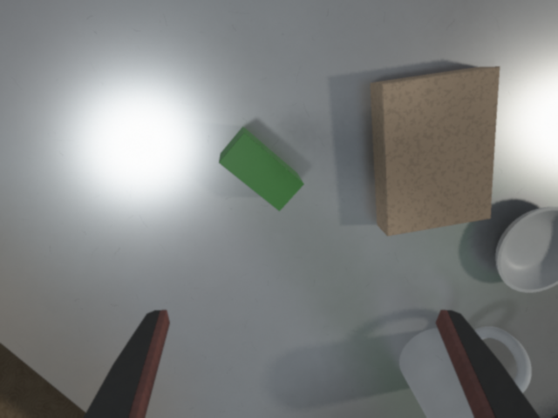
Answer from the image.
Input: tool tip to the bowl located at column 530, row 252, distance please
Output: About 32.4 centimeters.
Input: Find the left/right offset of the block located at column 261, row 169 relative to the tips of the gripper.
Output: Left 1.9 centimeters.
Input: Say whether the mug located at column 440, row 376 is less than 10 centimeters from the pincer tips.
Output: No.
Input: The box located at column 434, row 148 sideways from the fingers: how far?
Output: Right 11.1 centimeters.
